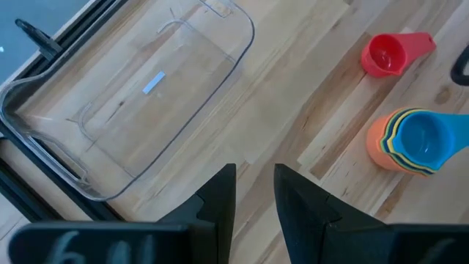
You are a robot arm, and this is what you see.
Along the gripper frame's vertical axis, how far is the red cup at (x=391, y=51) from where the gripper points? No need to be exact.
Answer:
2 inches up
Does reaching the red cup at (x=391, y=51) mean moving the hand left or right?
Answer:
right
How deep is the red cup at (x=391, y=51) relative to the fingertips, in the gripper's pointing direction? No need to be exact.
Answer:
11 inches
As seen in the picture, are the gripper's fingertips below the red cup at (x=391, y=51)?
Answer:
yes
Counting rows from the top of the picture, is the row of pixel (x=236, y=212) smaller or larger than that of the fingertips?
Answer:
larger
